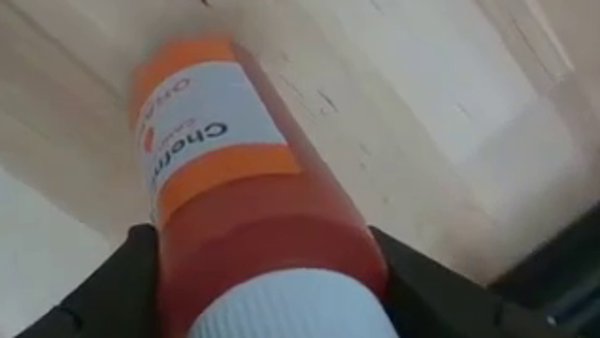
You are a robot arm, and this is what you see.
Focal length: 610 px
Input: The orange bottle at pixel (246, 208) is how far from the camera, in mm? Number only.
Output: 83
Input: closer to camera: pixel (4, 301) or pixel (136, 50)?
Output: pixel (136, 50)
Input: Tell me the distance from the viewpoint to pixel (151, 255). Use mm. Number only.
Output: 90
Input: Please tell me whether pixel (195, 252) or pixel (531, 227) is farther from the camera.
Output: pixel (531, 227)
Input: 200 millimeters — is pixel (134, 231) closer than that to the camera?
Output: yep
